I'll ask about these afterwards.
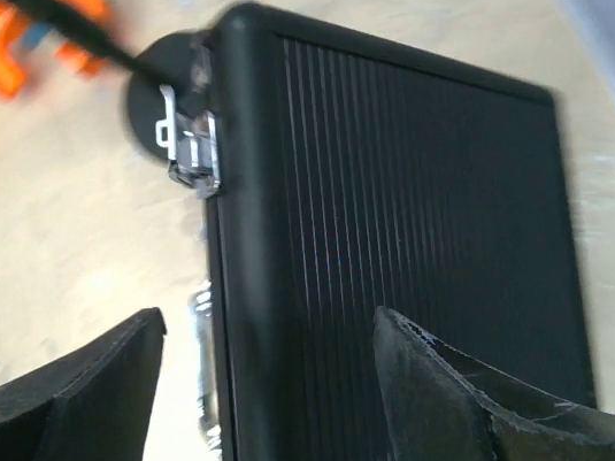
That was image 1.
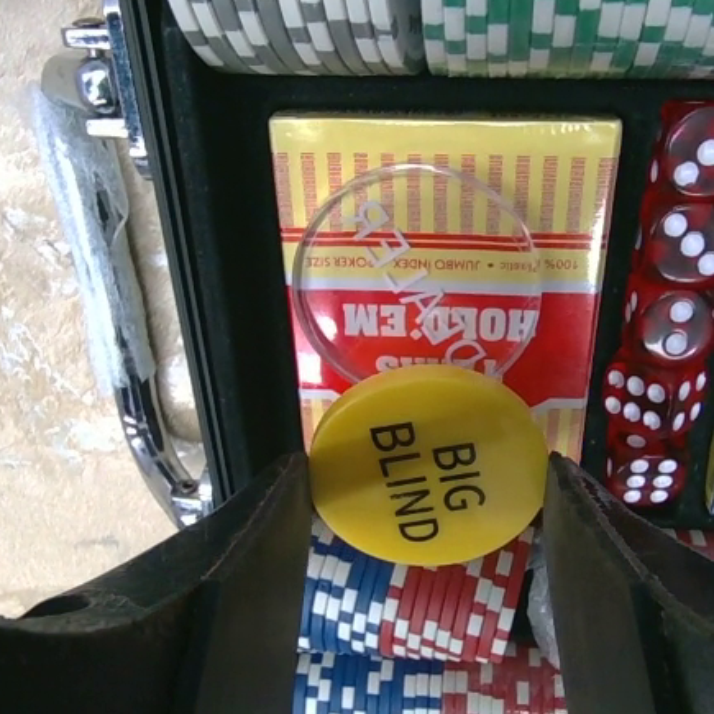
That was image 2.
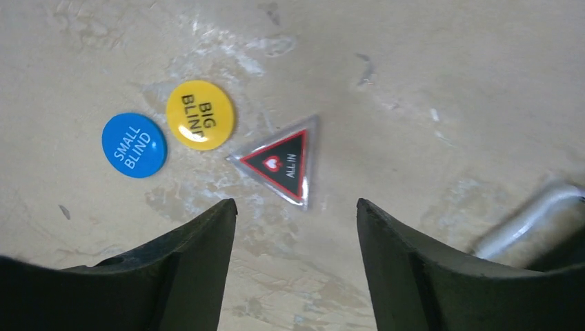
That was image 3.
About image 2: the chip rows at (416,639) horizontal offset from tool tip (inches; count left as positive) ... +0.1
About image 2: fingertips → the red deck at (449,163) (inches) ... 2.7
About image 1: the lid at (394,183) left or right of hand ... right
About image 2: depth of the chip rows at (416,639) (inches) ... 6.8
